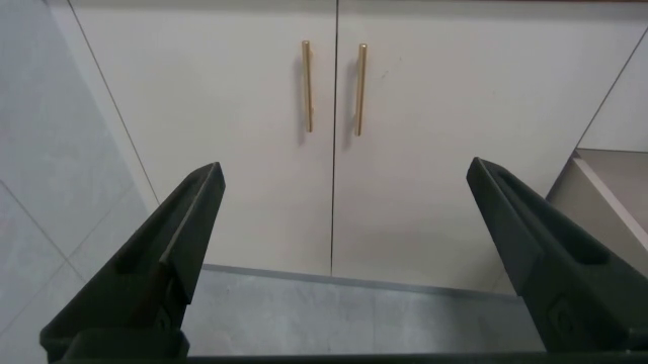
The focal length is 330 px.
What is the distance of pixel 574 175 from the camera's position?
0.56 meters

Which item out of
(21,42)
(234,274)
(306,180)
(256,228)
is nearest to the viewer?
(21,42)

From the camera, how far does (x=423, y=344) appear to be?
2.654 feet

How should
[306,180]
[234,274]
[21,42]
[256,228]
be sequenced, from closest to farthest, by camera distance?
[21,42]
[306,180]
[256,228]
[234,274]

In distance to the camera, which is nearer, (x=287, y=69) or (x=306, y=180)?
(x=287, y=69)

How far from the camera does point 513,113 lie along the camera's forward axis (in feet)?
1.66

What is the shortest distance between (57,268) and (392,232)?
0.59m

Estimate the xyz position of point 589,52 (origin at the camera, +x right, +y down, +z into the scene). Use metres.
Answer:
(0.357, -0.182, 0.437)

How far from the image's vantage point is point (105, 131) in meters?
0.57

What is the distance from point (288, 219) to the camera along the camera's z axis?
69.9 centimetres

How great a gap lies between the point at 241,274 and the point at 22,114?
631mm

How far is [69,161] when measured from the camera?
1.677 feet

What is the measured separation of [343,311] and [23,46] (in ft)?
2.66

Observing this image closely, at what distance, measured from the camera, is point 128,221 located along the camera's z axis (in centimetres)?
64.6

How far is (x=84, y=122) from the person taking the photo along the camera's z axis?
0.53 m

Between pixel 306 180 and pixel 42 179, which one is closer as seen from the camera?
pixel 42 179

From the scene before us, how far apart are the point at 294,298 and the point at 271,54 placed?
64.4 centimetres

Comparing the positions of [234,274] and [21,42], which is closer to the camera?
[21,42]

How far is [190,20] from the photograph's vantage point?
45.1cm

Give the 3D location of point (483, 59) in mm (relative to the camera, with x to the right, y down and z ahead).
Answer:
(222, -178, 454)

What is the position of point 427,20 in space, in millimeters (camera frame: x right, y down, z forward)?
(136, -218, 427)

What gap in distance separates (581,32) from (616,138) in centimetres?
20.3

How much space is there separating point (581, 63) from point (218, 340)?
0.90 metres
